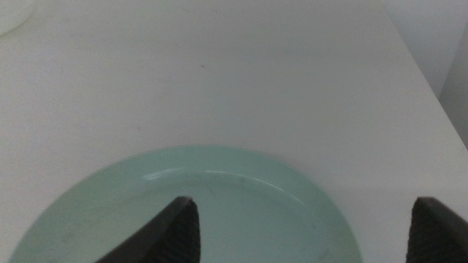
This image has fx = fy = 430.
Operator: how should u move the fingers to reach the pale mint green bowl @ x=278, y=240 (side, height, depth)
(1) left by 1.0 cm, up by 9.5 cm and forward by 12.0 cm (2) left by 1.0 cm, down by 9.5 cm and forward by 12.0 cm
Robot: 2
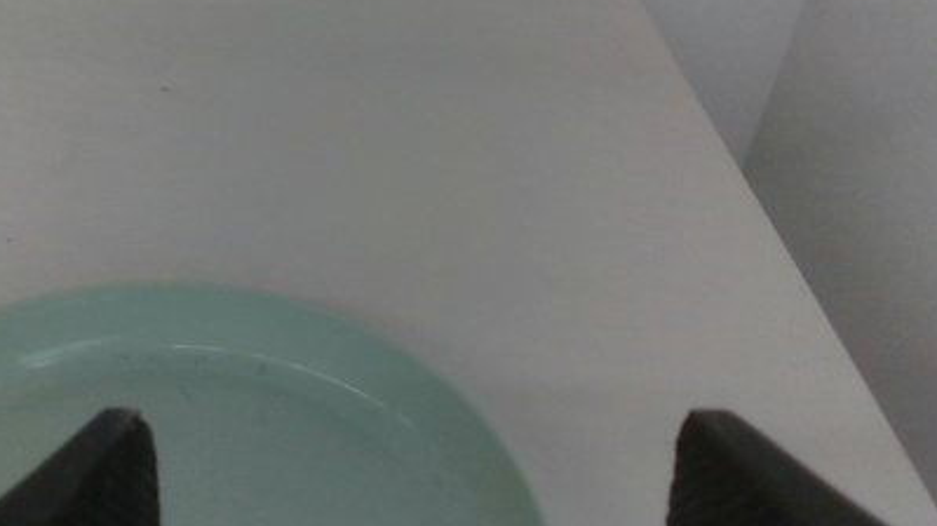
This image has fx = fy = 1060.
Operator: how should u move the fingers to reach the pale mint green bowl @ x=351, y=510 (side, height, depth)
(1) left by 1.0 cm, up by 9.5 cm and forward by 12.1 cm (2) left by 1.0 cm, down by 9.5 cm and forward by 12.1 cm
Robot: 2
